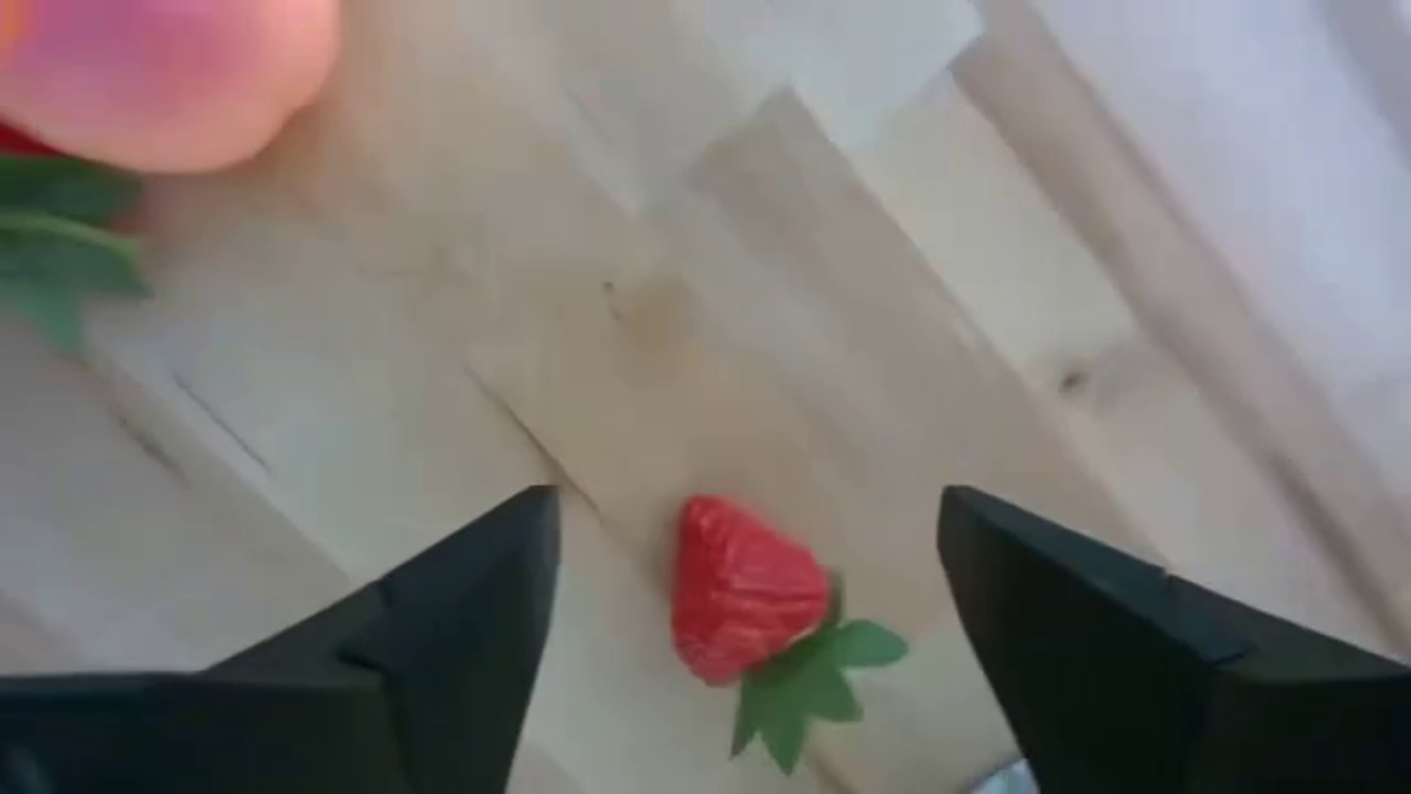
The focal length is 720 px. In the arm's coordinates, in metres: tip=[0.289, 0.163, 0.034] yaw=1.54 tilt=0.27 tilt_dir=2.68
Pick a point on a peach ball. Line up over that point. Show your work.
Peach ball: at (164, 80)
Where the gripper would land: (724, 454)
Error right in the picture ≈ -0.086 m
Error up in the picture ≈ 0.062 m
Picture right, in the arm's axes = (cos(yaw), sin(yaw)) = (cos(1.54), sin(1.54)) = (0.031, 1.000)
Picture up, in the arm's axes = (-sin(yaw), cos(yaw)) = (-1.000, 0.031)
Move = error right × picture right + error up × picture up = -0.086 × (0.031, 1.000) + 0.062 × (-1.000, 0.031) = (-0.065, -0.084) m
Goal = tip + move = (0.289, 0.163) + (-0.065, -0.084) = (0.224, 0.079) m
Distance to move = √((-0.065)² + (-0.084)²) = 0.106 m
Lined up already (within 0.02 m)? 0.106 ≥ 0.02, so no
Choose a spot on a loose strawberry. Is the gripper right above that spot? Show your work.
Loose strawberry: at (750, 594)
Where the gripper would land: (724, 454)
Error right in the picture ≈ 0.001 m
Error up in the picture ≈ -0.020 m
Picture right, in the arm's axes = (cos(yaw), sin(yaw)) = (cos(1.54), sin(1.54)) = (0.031, 1.000)
Picture up, in the arm's axes = (-sin(yaw), cos(yaw)) = (-1.000, 0.031)
Move = error right × picture right + error up × picture up = 0.001 × (0.031, 1.000) + (-0.020) × (-1.000, 0.031) = (0.020, 0.000) m
Goal = tip + move = (0.289, 0.163) + (0.020, 0.000) = (0.309, 0.163) m
Distance to move = √(0.020² + 0.000²) = 0.02000 m
Lined up (within 0.02 m)? 0.02000 ≥ 0.02, so no
